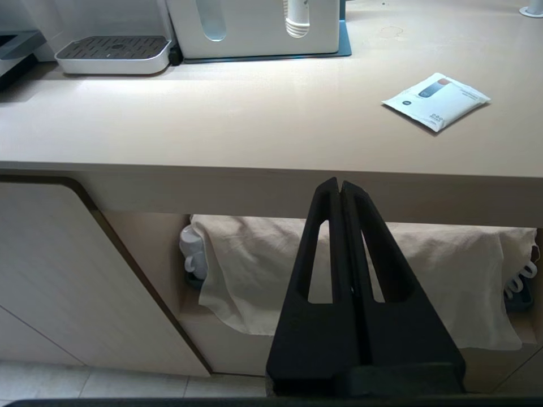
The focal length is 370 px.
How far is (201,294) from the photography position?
85.8 cm

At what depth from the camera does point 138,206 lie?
55.6 cm

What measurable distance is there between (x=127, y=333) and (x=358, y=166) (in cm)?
77.3

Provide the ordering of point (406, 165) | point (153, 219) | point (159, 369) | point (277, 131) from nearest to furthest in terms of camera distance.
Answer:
point (406, 165) < point (277, 131) < point (153, 219) < point (159, 369)

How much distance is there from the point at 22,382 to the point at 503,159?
1.488m

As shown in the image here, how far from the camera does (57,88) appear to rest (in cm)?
64.4

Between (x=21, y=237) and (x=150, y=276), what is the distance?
0.220 meters

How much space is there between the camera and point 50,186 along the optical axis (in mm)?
537

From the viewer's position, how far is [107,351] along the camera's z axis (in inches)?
42.01

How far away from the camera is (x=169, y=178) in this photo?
49.0 cm

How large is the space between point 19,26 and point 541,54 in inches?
35.12

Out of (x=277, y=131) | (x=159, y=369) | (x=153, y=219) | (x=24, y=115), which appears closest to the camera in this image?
(x=277, y=131)

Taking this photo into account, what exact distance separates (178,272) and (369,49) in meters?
0.609

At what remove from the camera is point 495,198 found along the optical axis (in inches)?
16.87

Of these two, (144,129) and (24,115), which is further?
(24,115)

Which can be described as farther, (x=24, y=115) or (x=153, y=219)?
(x=153, y=219)

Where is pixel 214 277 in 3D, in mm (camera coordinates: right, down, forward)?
(-129, 169, 844)

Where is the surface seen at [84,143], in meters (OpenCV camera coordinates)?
(-0.255, -0.082, 0.526)

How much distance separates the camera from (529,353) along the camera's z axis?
2.485 ft

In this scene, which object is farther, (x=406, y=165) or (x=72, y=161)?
(x=72, y=161)

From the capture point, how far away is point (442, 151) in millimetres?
440

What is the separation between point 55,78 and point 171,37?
8.40 inches

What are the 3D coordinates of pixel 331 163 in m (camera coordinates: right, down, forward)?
(0.074, -0.050, 0.445)
